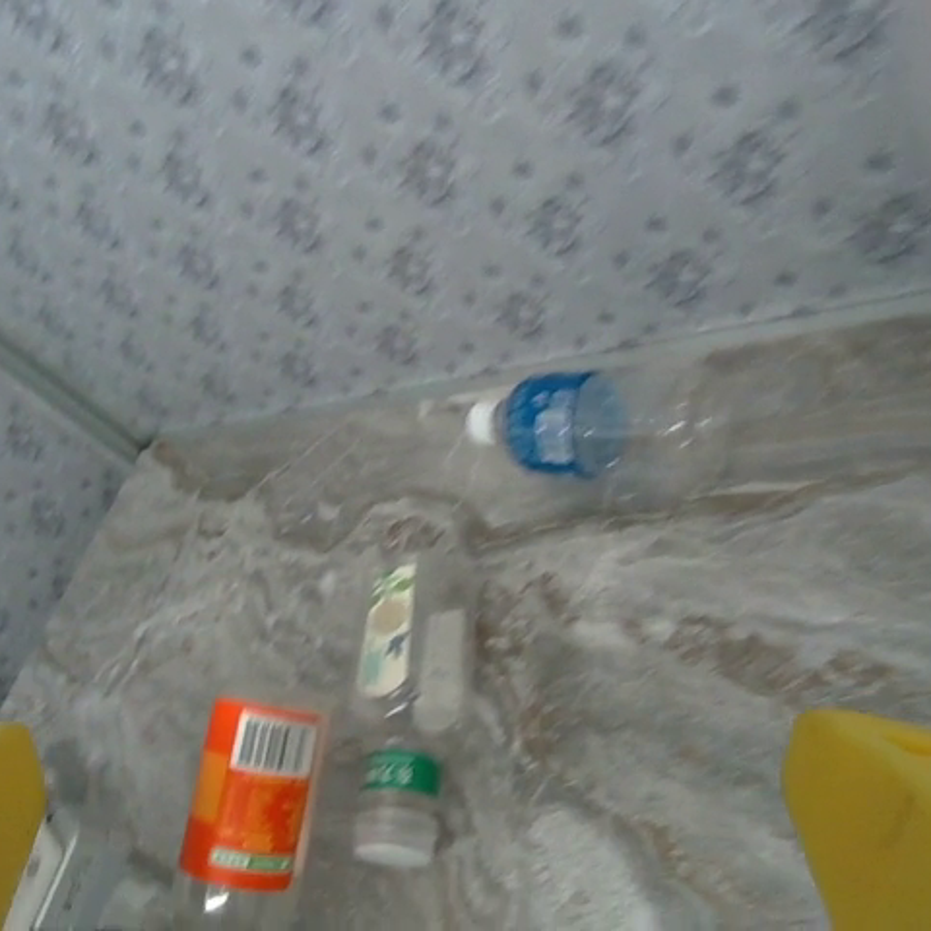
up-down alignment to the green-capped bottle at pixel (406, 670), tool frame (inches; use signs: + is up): -7.6
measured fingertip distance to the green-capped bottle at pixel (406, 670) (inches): 12.2
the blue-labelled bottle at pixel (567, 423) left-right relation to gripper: right
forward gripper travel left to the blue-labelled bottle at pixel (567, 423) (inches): 13.1
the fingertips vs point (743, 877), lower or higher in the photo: higher
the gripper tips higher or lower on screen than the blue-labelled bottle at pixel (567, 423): lower
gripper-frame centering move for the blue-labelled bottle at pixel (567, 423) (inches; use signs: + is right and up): (3.7, -3.6)
